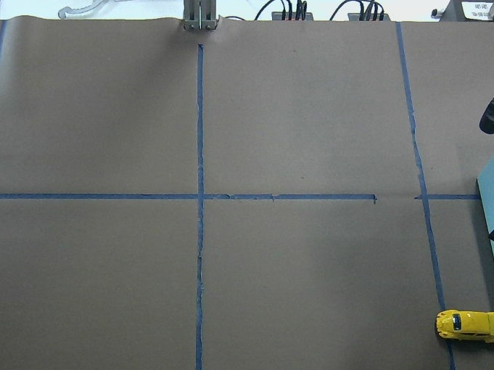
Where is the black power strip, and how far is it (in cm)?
(301, 13), 112.3 cm
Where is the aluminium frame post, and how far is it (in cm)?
(199, 13), 99.2 cm
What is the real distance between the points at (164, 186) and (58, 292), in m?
0.258
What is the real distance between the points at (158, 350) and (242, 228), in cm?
25.5
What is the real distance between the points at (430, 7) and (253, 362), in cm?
95.8
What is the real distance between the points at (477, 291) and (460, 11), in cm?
65.3
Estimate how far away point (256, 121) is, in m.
0.954
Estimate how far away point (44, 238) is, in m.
0.866
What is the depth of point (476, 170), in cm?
91.9
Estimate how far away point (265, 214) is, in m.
0.888
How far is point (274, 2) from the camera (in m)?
1.186
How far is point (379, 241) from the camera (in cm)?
87.0
